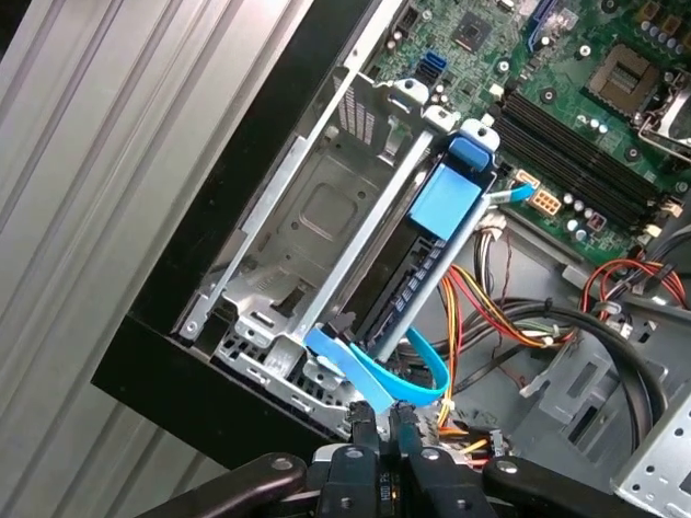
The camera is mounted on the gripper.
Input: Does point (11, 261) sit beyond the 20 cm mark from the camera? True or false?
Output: True
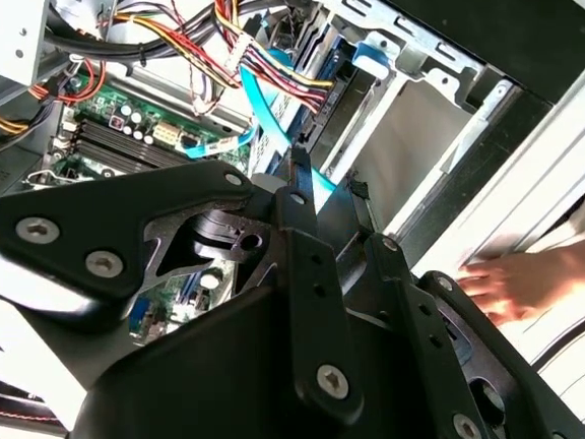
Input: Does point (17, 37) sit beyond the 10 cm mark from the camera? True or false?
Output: True
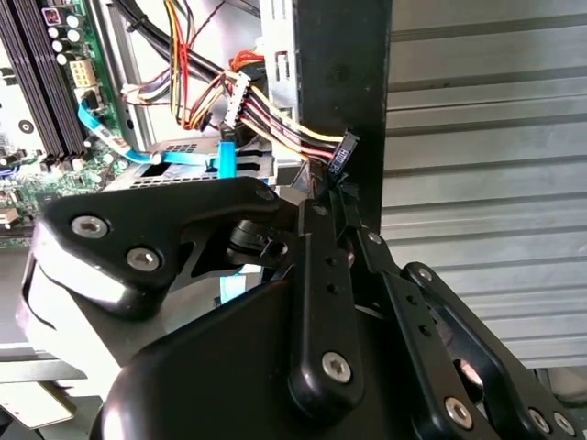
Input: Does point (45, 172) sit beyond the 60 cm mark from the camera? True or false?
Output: False
